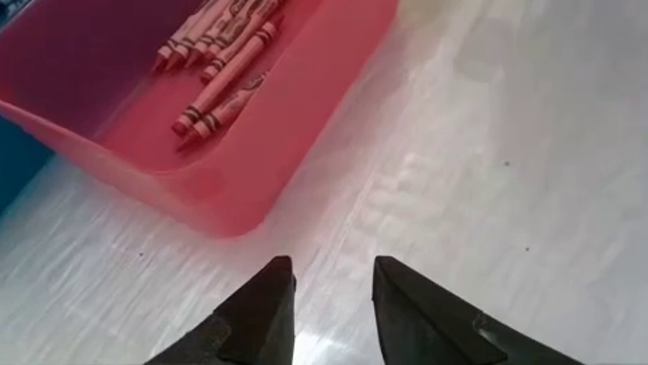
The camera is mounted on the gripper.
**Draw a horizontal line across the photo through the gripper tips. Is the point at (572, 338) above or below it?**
The point at (572, 338) appears below the gripper tips in the photo.

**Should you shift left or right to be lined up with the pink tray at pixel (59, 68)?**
Left, as far as I can tell.

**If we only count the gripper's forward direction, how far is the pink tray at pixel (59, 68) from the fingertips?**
11.9 centimetres or so.

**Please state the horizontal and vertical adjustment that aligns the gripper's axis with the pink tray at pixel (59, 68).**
It's 11.9 centimetres left and 4.4 centimetres up.

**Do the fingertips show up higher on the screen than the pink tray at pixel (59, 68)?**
No.

